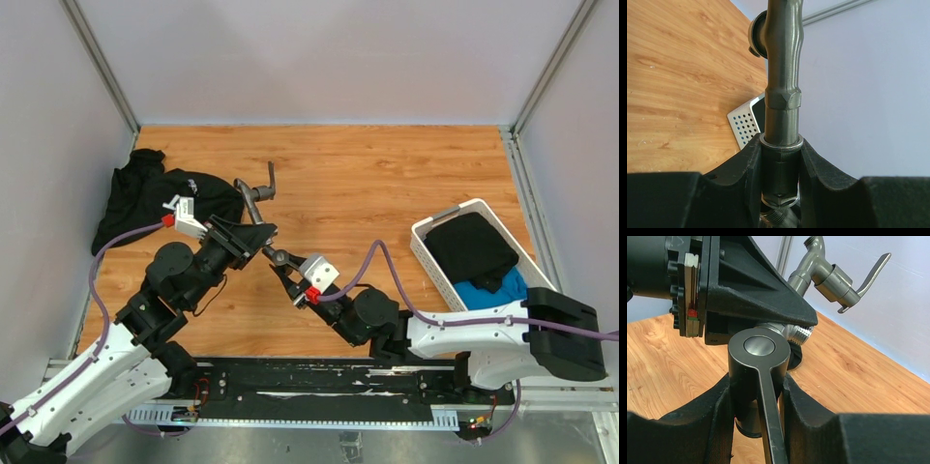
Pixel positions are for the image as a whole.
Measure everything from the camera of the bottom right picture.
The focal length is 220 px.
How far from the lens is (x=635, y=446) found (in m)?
0.04

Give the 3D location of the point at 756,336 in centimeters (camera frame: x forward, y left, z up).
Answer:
(11.1, 1.1, 0.7)

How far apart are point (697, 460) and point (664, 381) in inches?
16.62

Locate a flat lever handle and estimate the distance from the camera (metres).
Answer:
(759, 354), 0.102 metres

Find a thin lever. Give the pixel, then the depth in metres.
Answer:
(873, 274), 0.225 metres

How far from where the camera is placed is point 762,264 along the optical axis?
0.16 m

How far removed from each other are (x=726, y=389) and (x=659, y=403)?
35.5 centimetres

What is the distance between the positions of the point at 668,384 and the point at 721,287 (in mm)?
379

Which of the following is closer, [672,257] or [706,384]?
[672,257]

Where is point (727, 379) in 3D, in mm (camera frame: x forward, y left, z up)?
(123, 29, -16)

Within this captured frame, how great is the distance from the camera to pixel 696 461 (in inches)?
2.59

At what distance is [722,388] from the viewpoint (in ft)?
0.36

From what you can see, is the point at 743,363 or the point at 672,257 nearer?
the point at 743,363

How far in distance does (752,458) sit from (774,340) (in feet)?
1.04

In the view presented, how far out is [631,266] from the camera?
130 mm

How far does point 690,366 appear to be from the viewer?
480 millimetres

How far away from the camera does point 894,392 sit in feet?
1.88

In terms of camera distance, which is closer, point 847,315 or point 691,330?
point 691,330

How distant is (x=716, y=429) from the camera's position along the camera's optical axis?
0.294ft
